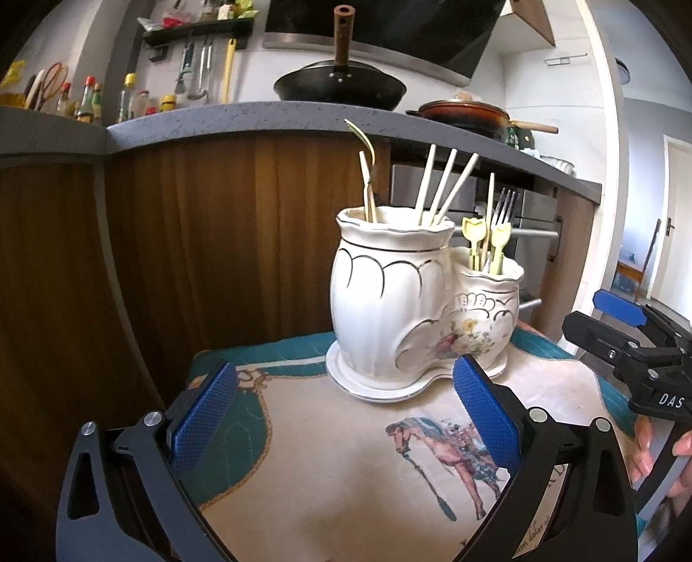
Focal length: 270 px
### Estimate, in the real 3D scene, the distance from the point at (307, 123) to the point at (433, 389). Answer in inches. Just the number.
14.1

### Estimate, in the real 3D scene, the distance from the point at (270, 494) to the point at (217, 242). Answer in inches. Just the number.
13.3

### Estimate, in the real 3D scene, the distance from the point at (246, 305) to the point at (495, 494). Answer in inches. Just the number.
16.3

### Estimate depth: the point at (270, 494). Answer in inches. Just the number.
5.1

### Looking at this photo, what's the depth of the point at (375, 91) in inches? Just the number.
20.8

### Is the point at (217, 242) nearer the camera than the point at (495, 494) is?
No.

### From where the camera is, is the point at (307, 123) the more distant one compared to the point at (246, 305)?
No.

